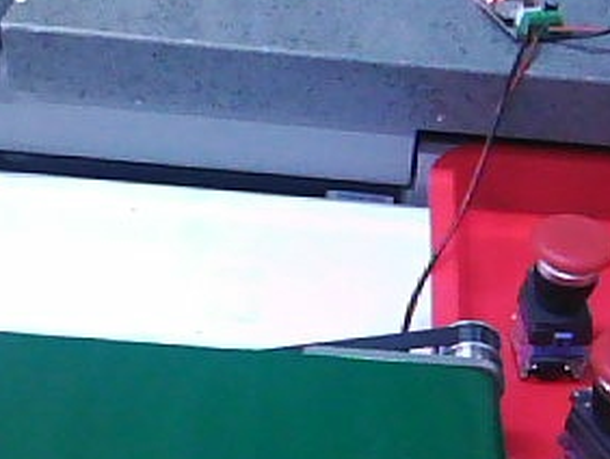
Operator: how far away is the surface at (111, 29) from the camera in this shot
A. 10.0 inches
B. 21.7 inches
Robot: B. 21.7 inches
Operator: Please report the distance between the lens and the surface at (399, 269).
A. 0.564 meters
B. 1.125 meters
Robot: A. 0.564 meters
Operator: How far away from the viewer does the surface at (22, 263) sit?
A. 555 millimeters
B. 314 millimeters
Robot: A. 555 millimeters
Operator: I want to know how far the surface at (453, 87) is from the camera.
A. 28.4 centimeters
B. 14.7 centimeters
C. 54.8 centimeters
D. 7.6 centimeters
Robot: C. 54.8 centimeters
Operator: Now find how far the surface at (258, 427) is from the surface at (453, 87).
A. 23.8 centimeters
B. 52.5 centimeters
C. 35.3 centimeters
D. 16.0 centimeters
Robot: A. 23.8 centimeters
